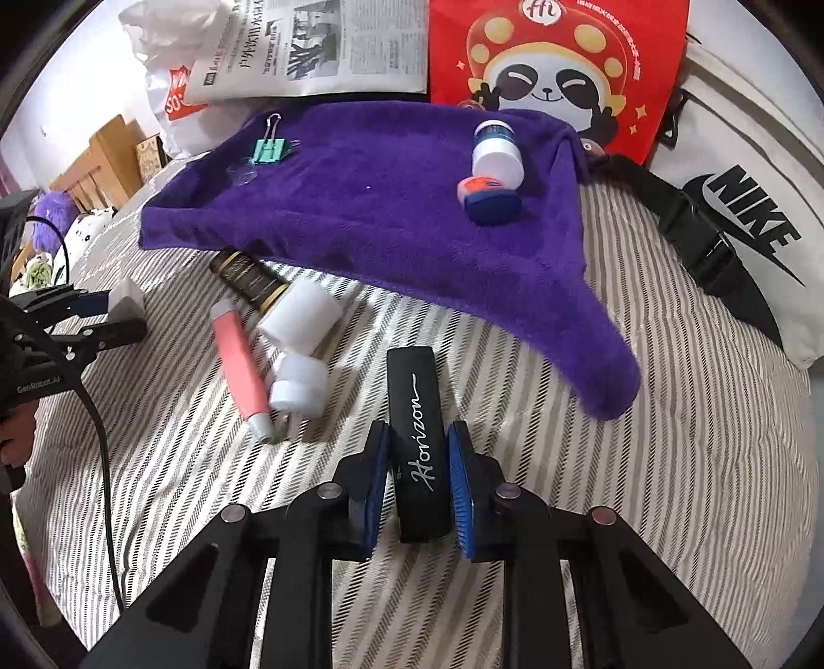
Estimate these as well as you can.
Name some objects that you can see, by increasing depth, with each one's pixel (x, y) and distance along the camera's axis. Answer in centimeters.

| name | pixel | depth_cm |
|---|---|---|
| pink tube | [247, 391] | 12.8 |
| black cylindrical tube | [261, 287] | 15.8 |
| white plastic bottle | [496, 155] | 17.6 |
| purple towel | [367, 194] | 20.5 |
| green binder clip | [268, 149] | 24.3 |

